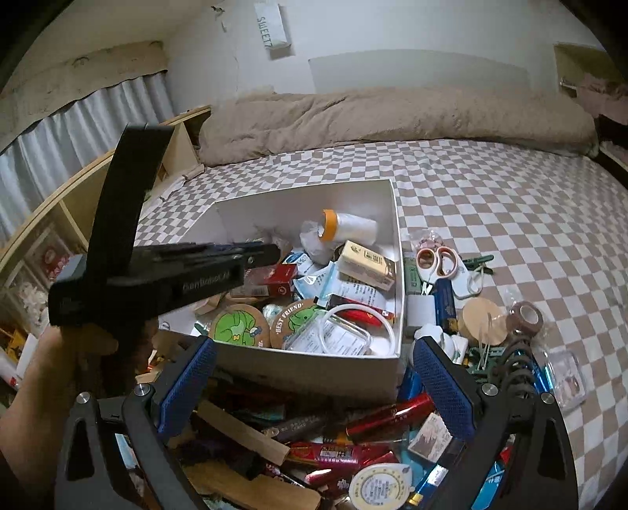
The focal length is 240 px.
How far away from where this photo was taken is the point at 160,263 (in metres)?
0.11

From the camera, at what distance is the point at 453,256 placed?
312mm

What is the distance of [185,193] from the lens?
802mm

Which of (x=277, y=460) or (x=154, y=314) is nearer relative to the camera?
(x=154, y=314)

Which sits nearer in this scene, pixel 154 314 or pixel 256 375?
pixel 154 314

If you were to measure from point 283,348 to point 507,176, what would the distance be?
69.1cm

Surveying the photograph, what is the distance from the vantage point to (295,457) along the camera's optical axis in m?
0.17

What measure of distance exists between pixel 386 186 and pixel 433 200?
207mm

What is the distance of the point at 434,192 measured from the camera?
48.1 cm

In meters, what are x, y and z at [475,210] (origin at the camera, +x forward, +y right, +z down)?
(0.405, 0.321, -0.119)

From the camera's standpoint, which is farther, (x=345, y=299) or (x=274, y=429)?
(x=345, y=299)

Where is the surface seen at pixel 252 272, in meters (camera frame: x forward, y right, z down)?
(0.335, -0.091, 0.003)

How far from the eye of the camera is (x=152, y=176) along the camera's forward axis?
93 mm

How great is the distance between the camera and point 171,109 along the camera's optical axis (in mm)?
1054

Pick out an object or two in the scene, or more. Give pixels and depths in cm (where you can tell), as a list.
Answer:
- wooden disc [485,320]: 22.0 cm
- beige blanket [393,114]: 74.2 cm
- brown tape roll [526,318]
- blue lighter [446,304]: 26.0 cm

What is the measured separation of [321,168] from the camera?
2.266 feet

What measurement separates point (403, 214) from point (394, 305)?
0.735ft

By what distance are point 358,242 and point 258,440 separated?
10.95 inches
